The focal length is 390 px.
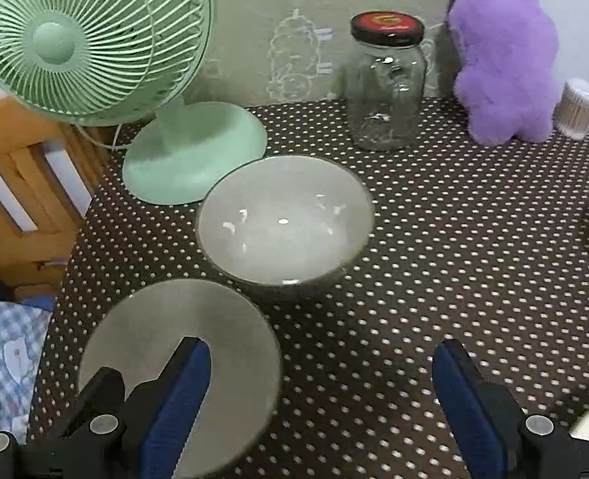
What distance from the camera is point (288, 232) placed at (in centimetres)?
31.9

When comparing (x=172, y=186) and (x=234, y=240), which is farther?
(x=172, y=186)

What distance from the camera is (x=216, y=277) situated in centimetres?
33.3

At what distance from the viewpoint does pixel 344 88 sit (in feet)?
1.619

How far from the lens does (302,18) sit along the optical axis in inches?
16.39

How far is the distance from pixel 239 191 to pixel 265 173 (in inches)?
1.01

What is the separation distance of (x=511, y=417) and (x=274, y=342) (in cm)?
15.2

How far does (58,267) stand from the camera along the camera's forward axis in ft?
2.386

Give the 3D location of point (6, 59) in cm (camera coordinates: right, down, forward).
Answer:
(-22.8, -14.0, 22.4)

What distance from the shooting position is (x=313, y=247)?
311mm

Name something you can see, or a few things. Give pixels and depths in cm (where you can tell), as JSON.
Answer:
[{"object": "small cup", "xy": [579, 109], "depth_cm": 38.7}, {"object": "purple plush toy", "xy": [506, 55], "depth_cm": 34.8}, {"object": "green desk fan", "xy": [93, 23], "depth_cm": 20.4}, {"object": "glass jar", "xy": [385, 87]}]

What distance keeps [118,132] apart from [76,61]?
0.254 m

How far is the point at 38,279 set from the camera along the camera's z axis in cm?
74.6

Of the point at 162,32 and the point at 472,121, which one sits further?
the point at 472,121

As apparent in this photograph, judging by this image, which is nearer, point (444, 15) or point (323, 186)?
point (323, 186)

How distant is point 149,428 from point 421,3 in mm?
493

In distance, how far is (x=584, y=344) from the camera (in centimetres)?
25.4

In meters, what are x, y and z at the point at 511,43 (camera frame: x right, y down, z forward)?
(0.231, -0.213, 0.340)
